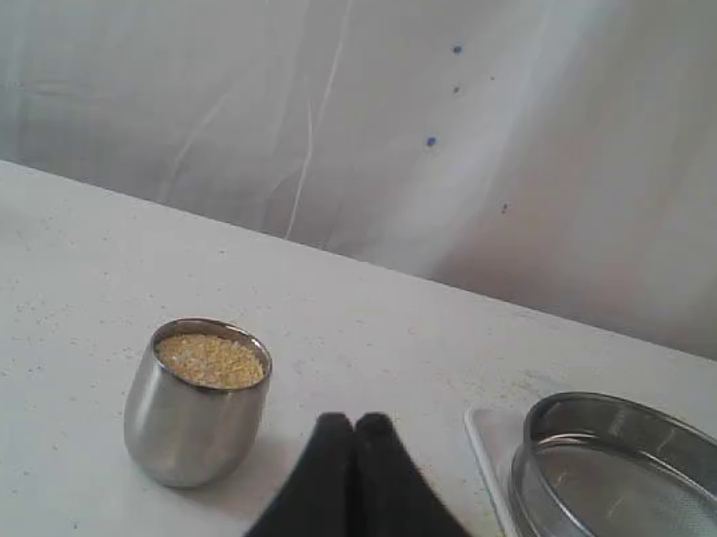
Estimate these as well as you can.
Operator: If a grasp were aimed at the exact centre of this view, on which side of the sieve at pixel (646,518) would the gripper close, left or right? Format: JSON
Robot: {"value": "left"}
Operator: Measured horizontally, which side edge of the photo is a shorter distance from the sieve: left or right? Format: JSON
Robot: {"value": "right"}
